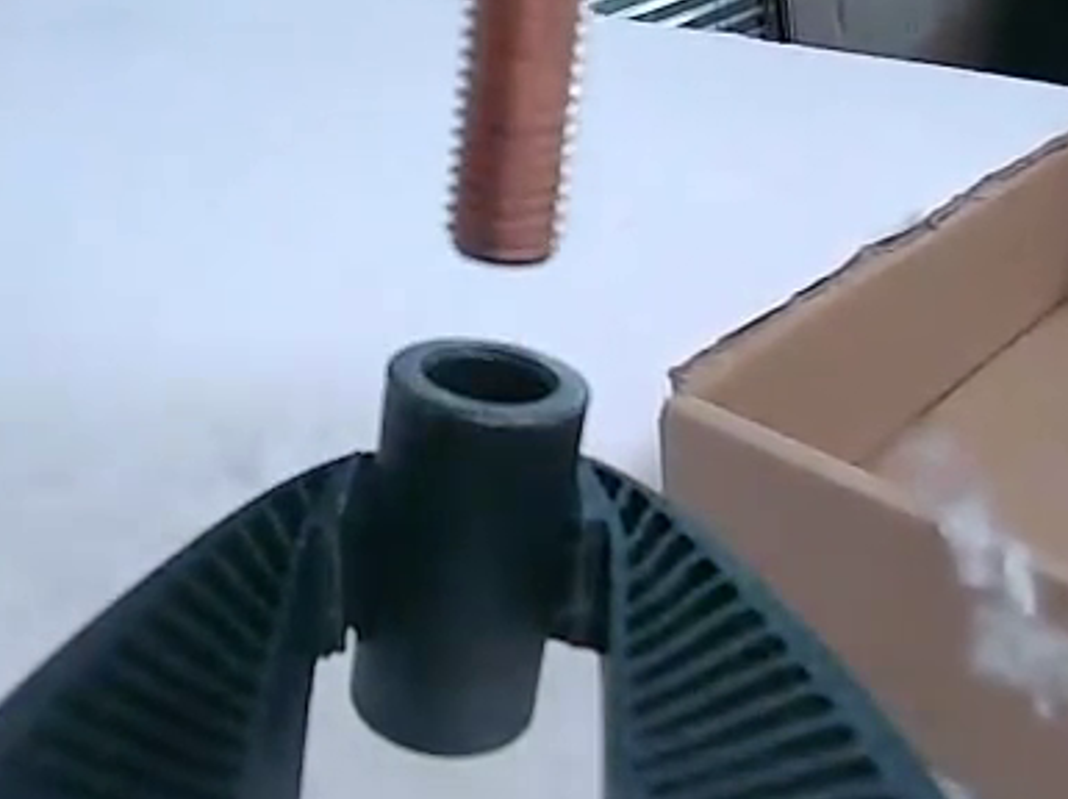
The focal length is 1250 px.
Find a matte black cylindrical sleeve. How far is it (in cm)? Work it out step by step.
Pixel: (478, 428)
Edges: (464, 339), (469, 755)
Apparent size = sqrt((469 - 464)^2 + (755 - 339)^2) = 416 px
True size: about 3.9 cm
Depth = focal length * true size / apparent size = 1250 * 3.9 / 416 = 11.7 cm
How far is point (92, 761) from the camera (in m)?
0.08
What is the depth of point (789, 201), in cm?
34.5
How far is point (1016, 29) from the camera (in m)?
1.64
